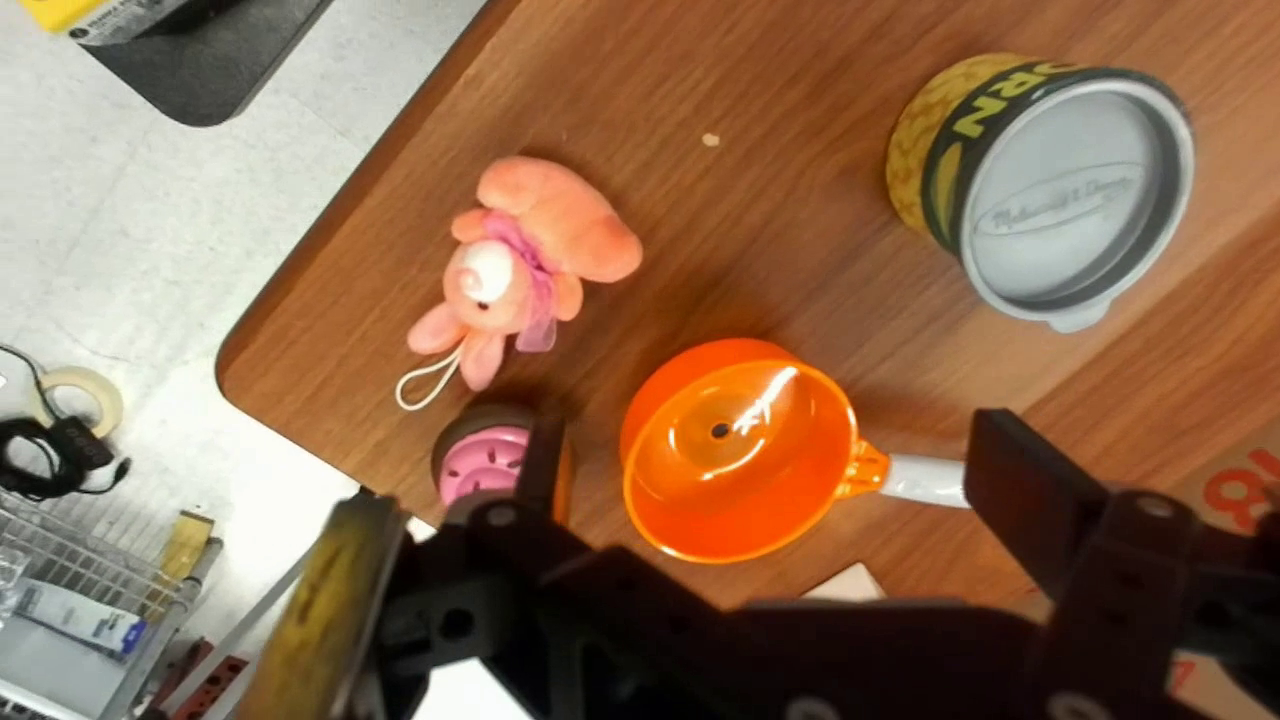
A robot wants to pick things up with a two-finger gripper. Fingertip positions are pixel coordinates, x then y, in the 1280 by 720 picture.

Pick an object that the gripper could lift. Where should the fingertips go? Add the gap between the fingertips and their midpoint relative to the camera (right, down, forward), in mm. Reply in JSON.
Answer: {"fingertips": [[420, 224], [661, 266]], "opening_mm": 80, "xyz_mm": [-31, -38, 243]}

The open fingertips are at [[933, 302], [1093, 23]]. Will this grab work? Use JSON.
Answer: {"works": true}

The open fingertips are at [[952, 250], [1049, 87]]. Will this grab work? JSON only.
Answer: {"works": false, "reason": "too_narrow"}

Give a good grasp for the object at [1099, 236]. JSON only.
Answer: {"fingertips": [[936, 304], [1098, 24]]}

